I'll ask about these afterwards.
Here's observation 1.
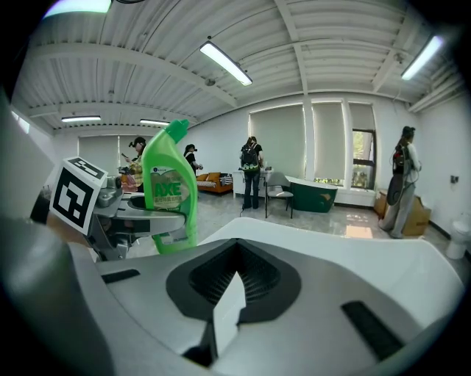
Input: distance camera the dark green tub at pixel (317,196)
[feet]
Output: 6.1
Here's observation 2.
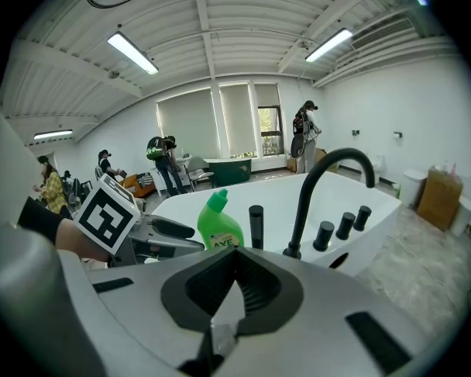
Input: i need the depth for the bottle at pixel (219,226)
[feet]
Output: 0.7
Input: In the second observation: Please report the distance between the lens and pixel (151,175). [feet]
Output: 9.3
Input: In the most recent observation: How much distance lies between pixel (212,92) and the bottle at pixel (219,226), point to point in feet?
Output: 11.2
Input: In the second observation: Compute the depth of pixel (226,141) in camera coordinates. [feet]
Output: 9.6
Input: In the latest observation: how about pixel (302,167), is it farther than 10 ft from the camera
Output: no
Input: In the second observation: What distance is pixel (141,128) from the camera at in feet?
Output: 8.2
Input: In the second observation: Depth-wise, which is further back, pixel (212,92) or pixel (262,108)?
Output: pixel (262,108)
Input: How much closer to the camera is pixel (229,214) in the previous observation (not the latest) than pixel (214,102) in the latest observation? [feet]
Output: 1.5
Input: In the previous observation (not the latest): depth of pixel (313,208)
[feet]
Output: 6.3
